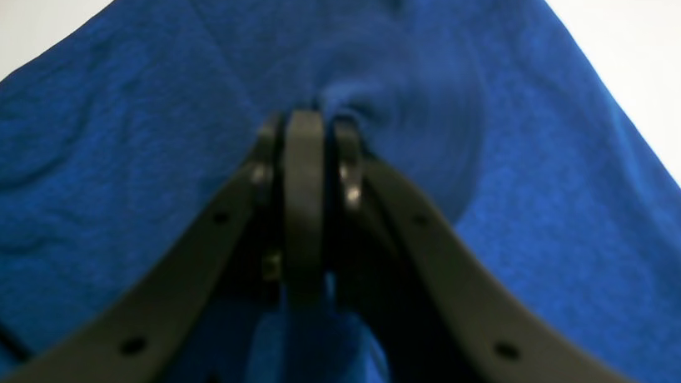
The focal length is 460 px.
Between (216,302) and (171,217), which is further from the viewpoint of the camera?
(171,217)

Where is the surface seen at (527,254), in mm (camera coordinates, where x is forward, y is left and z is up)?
(249, -99, -33)

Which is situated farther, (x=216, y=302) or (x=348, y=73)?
(x=348, y=73)

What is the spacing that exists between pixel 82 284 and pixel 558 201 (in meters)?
0.272

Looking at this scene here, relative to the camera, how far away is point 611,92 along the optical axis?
0.256m

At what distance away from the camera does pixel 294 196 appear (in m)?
0.094

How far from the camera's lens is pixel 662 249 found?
24.7 centimetres

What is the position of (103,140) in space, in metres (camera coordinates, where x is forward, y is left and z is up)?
(0.266, 0.142, 0.031)

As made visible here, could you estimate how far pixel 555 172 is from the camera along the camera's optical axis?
25.1 centimetres

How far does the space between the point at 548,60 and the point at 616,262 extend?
0.114m

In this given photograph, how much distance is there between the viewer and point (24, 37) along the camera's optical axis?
277 mm

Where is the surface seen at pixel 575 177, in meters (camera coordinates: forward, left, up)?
(0.251, -0.126, 0.007)

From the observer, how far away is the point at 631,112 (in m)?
0.255

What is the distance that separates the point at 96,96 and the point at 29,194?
0.235 feet

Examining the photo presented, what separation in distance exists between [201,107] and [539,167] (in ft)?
0.630

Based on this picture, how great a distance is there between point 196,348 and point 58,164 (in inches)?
10.09

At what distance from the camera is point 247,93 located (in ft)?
0.857

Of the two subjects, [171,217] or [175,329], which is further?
[171,217]

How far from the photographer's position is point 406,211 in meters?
0.086

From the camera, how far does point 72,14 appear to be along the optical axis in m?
0.276

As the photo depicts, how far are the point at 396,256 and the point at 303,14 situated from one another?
0.219 m
